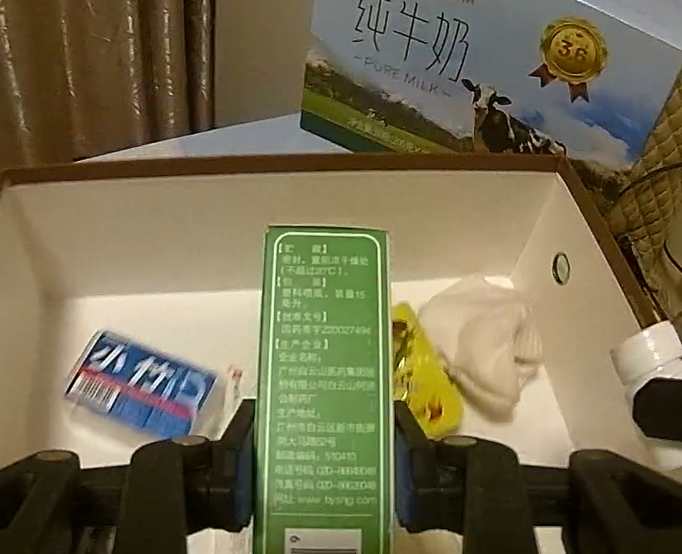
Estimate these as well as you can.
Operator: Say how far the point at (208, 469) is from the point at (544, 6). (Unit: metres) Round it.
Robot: 0.36
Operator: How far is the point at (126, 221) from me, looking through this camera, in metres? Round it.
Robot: 0.34
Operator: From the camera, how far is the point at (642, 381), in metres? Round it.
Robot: 0.18
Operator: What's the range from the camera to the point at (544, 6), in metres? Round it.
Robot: 0.36
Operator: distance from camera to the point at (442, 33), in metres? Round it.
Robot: 0.41
